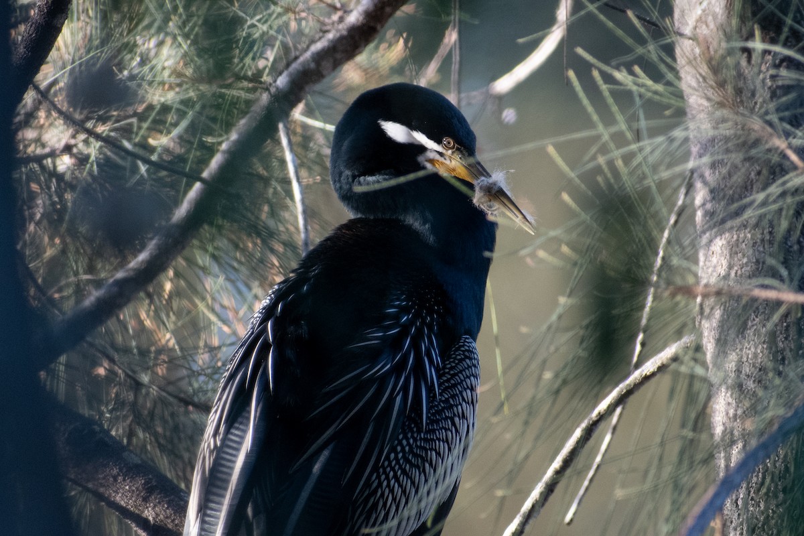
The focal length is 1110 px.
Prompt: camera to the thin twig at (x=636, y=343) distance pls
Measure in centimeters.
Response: 65.5 cm.

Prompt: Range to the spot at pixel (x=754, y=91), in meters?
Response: 0.677 m.

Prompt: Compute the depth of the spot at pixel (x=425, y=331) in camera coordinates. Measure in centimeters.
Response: 87.5 cm.

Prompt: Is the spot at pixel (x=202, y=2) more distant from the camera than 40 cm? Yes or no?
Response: Yes.

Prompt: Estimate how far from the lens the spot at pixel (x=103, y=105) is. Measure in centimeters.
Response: 86.9 cm.

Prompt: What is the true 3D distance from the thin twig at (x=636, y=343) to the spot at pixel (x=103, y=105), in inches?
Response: 18.2 in.

